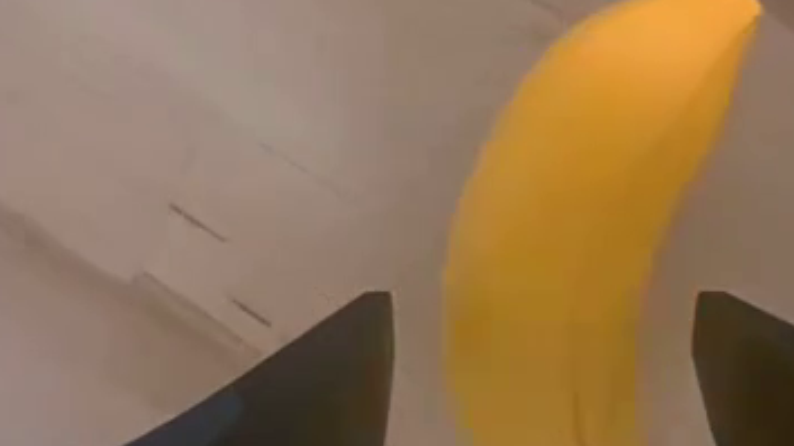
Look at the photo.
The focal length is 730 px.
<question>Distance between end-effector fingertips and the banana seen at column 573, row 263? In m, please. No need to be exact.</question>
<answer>approximately 0.01 m</answer>
